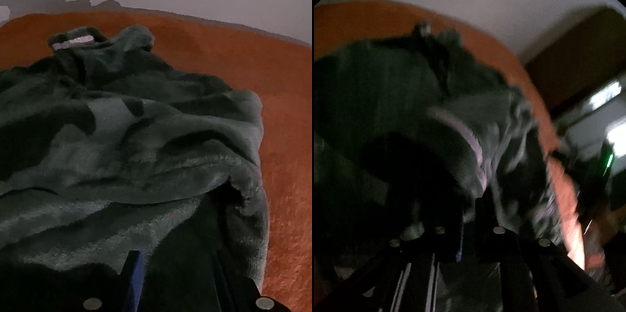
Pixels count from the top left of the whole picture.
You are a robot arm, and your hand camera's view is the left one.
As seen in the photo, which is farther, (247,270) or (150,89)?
(150,89)

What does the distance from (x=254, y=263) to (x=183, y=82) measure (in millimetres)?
253

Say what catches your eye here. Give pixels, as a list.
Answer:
- dark green fleece garment (100, 149)

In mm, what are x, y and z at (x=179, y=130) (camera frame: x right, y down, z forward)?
(20, -23, 215)

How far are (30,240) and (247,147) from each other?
0.663 ft

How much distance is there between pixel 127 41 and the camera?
368 millimetres

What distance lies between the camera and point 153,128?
21.7 cm

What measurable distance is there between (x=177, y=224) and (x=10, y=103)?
9.54 inches

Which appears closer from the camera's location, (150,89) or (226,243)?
(226,243)

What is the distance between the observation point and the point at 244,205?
180 millimetres

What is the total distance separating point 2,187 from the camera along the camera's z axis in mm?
187

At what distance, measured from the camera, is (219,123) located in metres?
0.219

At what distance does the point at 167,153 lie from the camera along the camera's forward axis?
0.687 feet

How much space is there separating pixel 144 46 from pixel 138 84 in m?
0.106

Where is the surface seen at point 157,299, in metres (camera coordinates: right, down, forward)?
(-0.001, 0.098, 0.147)

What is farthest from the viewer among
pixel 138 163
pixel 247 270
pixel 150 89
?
pixel 150 89

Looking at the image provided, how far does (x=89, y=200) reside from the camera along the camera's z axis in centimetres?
19.0

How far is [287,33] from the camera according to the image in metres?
0.731
